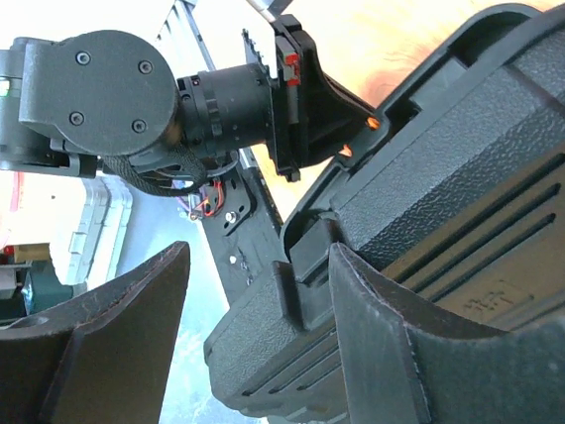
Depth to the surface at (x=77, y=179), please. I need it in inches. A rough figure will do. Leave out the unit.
25

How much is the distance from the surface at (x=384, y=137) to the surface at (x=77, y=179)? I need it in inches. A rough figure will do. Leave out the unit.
22

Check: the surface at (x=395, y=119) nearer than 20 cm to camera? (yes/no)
no

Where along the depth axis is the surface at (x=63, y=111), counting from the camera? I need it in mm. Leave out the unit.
165

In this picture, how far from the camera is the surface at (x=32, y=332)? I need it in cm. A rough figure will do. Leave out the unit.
6

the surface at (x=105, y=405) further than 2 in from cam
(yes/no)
yes

